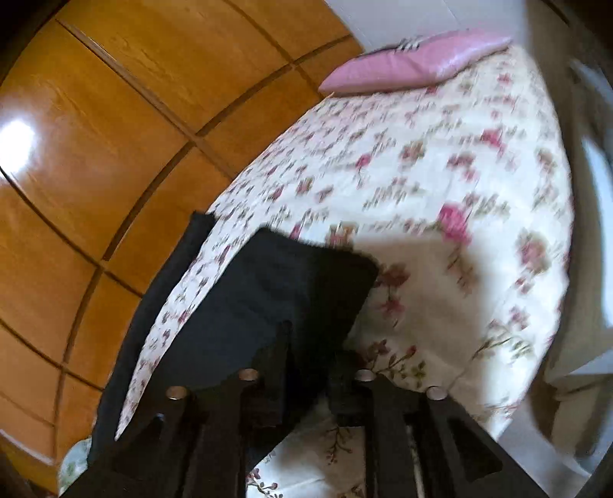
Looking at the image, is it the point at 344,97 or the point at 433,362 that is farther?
the point at 344,97

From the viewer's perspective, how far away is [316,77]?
1.837 ft

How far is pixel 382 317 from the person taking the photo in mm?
104

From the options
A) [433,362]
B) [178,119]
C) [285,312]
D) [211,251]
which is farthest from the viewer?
[178,119]

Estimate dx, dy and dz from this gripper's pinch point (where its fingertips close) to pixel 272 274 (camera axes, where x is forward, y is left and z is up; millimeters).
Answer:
(38, 25, 31)

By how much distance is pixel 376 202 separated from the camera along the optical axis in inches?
5.88

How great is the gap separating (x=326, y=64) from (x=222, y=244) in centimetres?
70.8

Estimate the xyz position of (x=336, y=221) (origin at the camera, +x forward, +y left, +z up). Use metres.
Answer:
(0.164, -0.022, 0.031)

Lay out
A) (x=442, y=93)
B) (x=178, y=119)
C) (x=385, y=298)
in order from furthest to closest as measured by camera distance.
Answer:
(x=178, y=119) > (x=442, y=93) > (x=385, y=298)

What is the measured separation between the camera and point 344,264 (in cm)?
13.1

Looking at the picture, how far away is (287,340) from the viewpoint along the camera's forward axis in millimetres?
99

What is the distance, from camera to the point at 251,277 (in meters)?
0.185

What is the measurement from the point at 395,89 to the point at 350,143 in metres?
0.171

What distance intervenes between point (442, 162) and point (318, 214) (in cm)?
10.4

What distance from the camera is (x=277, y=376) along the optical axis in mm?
77

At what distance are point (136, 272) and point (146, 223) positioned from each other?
0.124m

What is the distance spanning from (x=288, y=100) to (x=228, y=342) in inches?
25.58

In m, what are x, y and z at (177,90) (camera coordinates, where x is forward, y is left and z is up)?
(0.384, 0.306, 0.420)

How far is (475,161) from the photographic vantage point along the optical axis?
0.369 feet

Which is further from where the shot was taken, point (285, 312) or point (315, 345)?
point (285, 312)

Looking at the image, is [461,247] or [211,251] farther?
[211,251]

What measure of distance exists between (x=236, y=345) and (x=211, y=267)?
14.8 centimetres

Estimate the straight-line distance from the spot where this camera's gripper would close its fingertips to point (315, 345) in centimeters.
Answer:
1.9

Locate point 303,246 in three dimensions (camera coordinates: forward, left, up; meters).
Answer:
(0.161, 0.001, 0.013)

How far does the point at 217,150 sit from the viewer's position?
49.9 centimetres

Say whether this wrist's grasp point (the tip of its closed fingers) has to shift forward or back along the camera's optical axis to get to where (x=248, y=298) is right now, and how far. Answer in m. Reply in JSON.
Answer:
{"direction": "forward", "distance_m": 0.043}

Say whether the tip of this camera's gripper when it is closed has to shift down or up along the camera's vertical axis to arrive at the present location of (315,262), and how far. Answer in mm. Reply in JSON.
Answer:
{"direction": "up", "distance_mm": 39}
